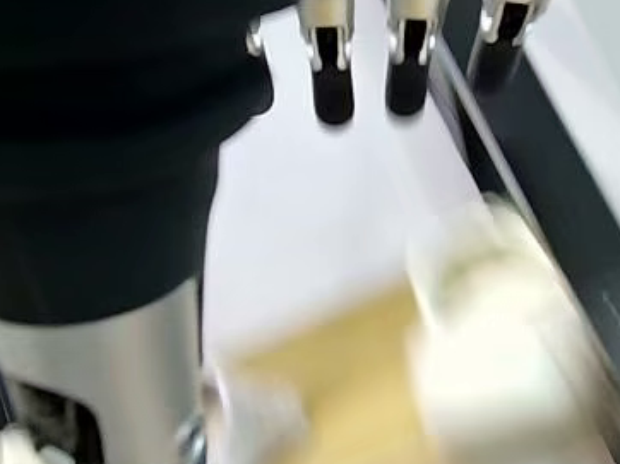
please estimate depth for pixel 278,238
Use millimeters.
About 538 mm

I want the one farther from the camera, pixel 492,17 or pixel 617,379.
Pixel 617,379

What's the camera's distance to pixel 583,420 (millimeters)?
About 223 mm

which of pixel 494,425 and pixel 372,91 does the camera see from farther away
Pixel 372,91

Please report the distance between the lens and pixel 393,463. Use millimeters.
About 246 mm

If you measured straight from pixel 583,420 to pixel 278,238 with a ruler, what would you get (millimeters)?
About 353 mm

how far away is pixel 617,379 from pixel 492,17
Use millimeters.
About 145 mm

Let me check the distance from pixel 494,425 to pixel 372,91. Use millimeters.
About 380 mm

